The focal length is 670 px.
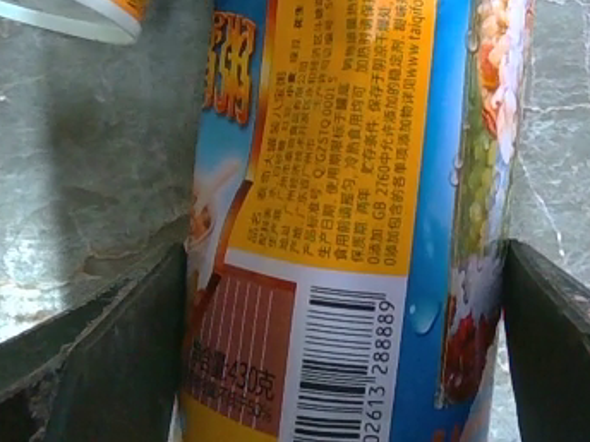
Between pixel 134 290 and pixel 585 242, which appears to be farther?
pixel 585 242

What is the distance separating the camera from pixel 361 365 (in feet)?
0.364

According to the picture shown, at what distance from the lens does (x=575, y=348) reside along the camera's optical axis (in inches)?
3.54

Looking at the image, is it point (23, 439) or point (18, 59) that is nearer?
point (23, 439)

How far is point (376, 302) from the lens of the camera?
0.362ft

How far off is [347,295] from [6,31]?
104 millimetres

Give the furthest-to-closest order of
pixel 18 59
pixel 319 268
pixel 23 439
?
pixel 18 59 → pixel 319 268 → pixel 23 439

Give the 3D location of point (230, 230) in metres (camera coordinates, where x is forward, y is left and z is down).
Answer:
(0.118, 0.011, 0.001)

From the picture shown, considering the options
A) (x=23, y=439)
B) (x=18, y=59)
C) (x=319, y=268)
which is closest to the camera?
(x=23, y=439)

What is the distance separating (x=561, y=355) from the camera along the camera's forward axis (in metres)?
0.096

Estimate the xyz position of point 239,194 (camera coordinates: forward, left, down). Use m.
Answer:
(0.117, 0.009, -0.005)

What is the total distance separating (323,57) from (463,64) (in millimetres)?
24

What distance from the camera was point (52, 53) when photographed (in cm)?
15.9

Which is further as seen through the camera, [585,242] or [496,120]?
[585,242]

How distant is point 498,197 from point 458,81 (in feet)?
0.076

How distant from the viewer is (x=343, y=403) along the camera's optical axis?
0.112 meters

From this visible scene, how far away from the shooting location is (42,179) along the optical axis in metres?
0.162

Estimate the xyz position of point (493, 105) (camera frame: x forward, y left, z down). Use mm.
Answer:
(115, -35, -20)

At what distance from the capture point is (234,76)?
120mm

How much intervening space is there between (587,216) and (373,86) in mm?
114

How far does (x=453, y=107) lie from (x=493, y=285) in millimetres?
35

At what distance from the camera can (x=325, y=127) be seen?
11.0cm

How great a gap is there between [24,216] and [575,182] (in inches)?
5.85
